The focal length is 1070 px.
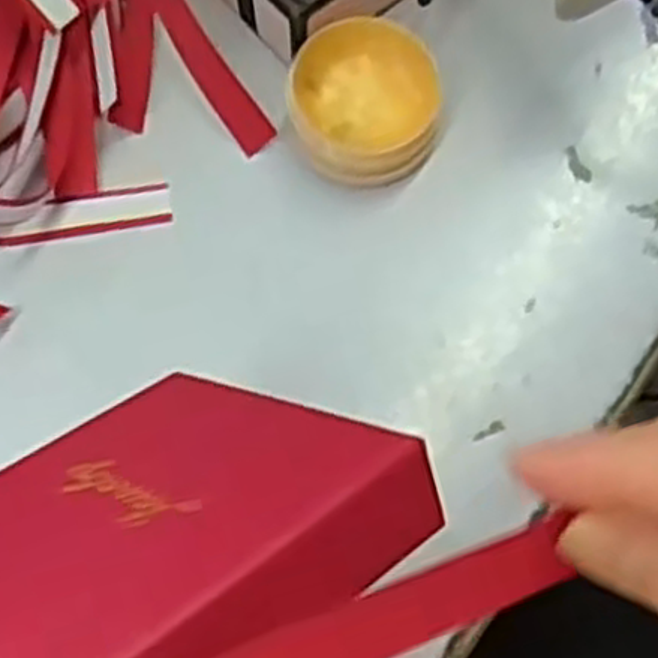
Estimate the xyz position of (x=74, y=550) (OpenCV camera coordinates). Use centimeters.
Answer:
(-5.0, 4.3, 20.3)

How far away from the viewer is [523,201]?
1.281 feet

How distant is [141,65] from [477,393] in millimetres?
175

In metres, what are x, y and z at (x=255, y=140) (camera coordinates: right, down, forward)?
(-0.027, -0.069, 0.396)

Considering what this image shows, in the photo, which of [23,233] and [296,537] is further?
[23,233]

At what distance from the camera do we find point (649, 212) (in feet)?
1.271

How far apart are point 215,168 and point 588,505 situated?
0.804 feet

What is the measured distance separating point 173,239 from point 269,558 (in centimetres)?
22.5

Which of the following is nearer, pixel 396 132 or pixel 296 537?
pixel 296 537

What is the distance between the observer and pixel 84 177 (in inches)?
15.42

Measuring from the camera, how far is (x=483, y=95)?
41.0 cm

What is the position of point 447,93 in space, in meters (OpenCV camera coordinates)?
(0.044, -0.087, 0.410)

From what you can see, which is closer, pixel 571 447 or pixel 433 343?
pixel 571 447

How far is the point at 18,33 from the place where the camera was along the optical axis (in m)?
0.388

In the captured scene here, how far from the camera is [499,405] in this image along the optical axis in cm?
36.4

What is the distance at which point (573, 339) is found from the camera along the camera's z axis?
0.372 metres

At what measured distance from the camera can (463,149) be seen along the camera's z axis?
1.308 feet

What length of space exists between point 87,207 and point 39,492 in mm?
183

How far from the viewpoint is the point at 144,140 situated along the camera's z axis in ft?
1.322

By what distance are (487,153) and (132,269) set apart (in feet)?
0.446

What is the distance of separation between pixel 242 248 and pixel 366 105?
0.221ft
